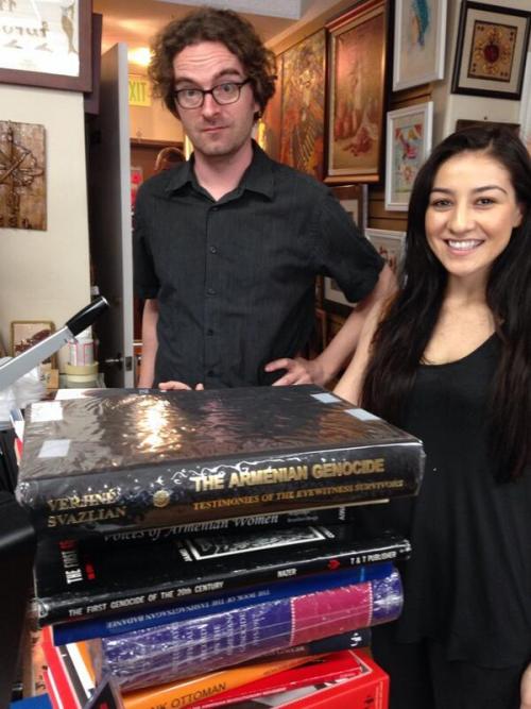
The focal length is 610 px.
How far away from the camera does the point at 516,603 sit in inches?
38.3

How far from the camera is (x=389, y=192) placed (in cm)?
229

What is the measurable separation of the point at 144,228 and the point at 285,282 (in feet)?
1.23

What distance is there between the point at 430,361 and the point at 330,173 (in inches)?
74.1

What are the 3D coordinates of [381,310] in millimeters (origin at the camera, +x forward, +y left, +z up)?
(1208, -232, 87)

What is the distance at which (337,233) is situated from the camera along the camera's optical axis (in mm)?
1339

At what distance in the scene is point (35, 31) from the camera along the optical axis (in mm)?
1868

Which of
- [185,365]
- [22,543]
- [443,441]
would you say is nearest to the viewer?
[22,543]

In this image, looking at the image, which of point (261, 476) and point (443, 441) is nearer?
point (261, 476)

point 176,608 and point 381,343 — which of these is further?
point 381,343

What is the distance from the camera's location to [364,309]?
1.50 meters

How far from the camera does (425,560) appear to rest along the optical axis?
1.04m

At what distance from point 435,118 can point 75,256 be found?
1.29m

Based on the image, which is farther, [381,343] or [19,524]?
[381,343]

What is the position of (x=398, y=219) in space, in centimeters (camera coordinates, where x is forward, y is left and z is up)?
(227, -50, 51)

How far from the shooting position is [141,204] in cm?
143

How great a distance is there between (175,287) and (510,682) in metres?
0.98

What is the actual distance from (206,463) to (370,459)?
5.3 inches

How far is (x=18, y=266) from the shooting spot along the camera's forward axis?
2014 mm

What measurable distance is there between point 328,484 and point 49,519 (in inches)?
8.2

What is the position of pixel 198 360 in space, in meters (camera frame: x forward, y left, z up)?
(1.33, 0.15, -0.01)

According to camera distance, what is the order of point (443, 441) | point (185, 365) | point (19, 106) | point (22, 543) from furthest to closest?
point (19, 106)
point (185, 365)
point (443, 441)
point (22, 543)

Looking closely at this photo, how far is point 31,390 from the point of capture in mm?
1724
